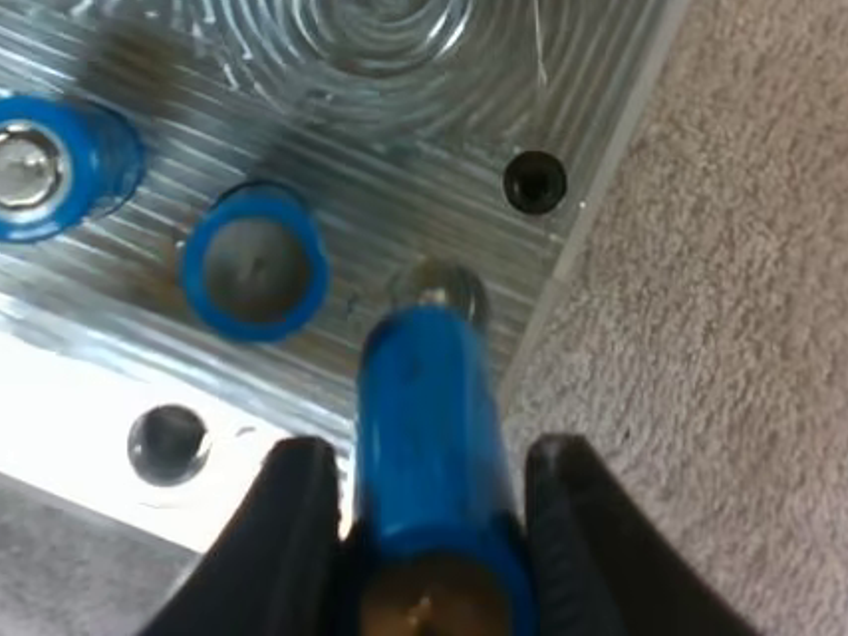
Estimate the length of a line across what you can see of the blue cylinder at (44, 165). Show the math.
True size ≈ 1.7 cm
Edge pixels: (44, 98), (44, 237)
Size in pixels = 237 - 98 = 139 px
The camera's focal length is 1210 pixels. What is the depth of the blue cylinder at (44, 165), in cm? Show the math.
Distance from the camera = focal length × true size / size in pixels = 1210 × 1.7 / 139 = 14.8 cm
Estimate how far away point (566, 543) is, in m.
0.09
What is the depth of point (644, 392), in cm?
25.3
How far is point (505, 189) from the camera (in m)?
0.20
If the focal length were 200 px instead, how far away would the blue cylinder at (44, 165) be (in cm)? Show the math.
Distance from the camera = focal length × true size / size in pixels = 200 × 1.7 / 139 = 2.4 cm
